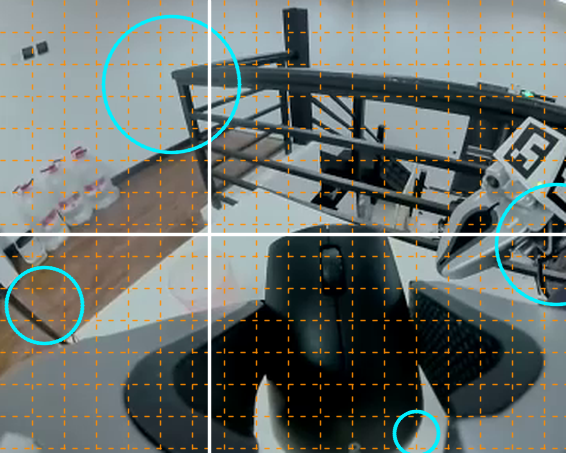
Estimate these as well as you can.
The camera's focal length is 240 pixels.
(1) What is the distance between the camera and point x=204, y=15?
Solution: Around 6.5 feet.
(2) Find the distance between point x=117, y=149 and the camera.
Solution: Around 6.7 feet.
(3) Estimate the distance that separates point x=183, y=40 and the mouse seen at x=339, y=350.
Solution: Around 9.7 feet.
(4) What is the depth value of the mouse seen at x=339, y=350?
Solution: Around 0.3 feet.
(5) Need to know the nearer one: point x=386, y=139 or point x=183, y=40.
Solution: Point x=183, y=40.
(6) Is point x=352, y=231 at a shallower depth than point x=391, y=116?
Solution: Yes.
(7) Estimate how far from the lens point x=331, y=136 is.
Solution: Around 2.5 feet.
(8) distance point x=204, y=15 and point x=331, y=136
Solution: Around 8.4 feet.
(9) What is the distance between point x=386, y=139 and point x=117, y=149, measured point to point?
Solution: Around 15.9 feet.
